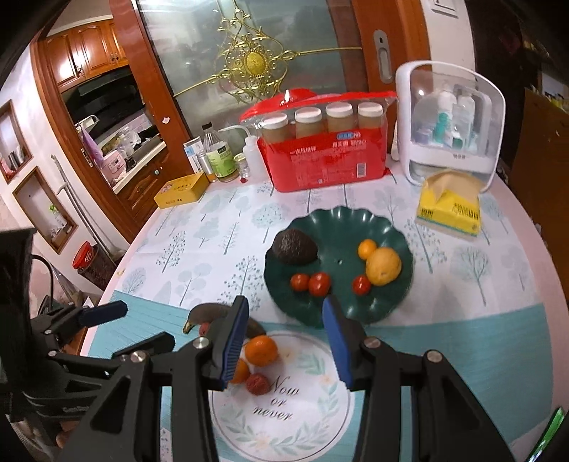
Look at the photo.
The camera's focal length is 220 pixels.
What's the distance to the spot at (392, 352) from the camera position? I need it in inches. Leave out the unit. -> 2.7
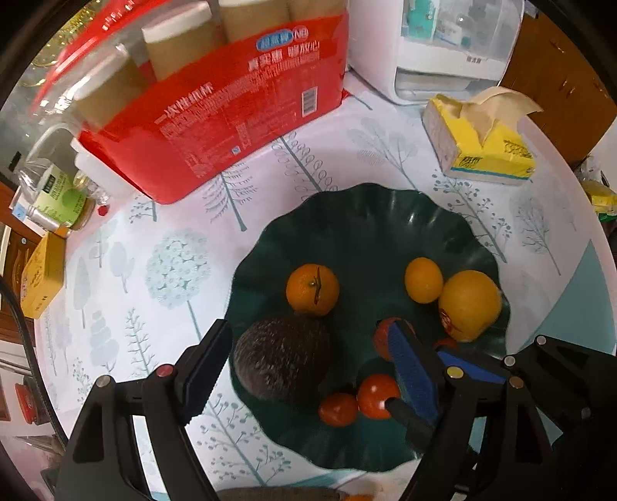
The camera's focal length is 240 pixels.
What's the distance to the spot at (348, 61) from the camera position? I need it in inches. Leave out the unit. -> 10.9
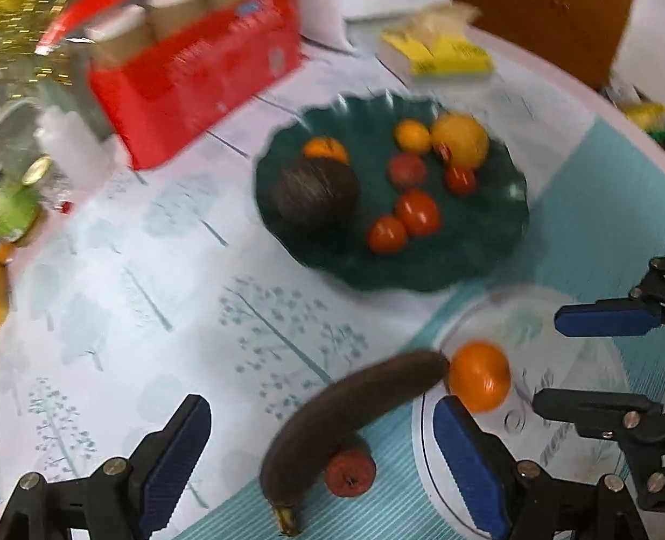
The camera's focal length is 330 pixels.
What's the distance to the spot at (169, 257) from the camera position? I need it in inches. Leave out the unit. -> 10.7
